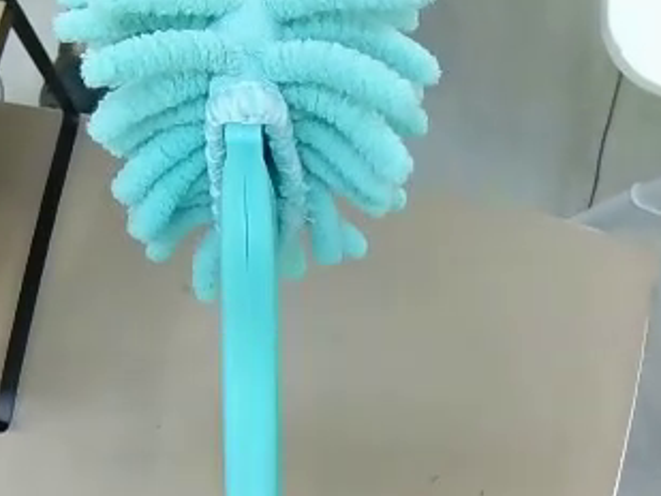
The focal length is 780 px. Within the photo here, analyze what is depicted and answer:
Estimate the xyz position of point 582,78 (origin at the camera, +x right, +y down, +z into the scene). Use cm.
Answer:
(46.2, -31.0, 135.5)

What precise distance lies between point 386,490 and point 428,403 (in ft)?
0.205

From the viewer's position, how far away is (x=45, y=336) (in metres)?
0.457

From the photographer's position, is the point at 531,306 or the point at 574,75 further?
the point at 574,75

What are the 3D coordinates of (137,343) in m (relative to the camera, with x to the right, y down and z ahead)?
(-0.115, 0.056, 0.455)

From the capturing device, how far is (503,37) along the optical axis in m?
1.363

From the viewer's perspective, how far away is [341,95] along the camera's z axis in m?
0.136

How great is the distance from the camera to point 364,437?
0.487 meters

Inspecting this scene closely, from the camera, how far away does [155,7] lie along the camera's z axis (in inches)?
5.11

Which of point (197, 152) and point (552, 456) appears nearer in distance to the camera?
point (197, 152)

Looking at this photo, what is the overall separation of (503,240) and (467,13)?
954 mm

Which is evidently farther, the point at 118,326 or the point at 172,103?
the point at 118,326

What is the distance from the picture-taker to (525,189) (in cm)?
131.5

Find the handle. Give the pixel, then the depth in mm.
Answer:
(249, 443), 119 mm

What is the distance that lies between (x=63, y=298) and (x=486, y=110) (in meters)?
1.017

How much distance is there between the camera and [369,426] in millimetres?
489

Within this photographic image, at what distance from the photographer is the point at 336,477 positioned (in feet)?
1.579

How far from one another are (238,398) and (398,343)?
38.6cm
